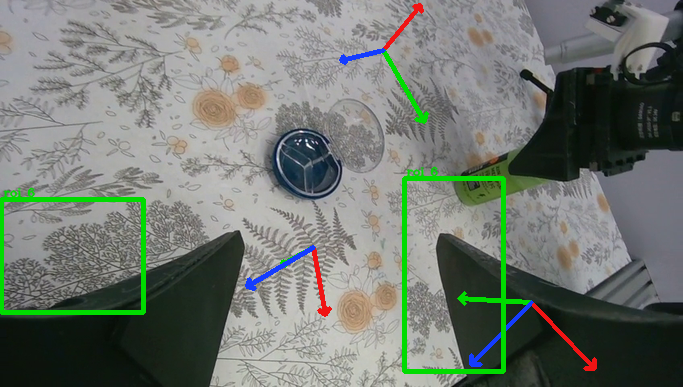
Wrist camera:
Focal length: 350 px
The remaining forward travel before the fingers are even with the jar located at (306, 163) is 17.1 centimetres.
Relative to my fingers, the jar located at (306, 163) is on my left.
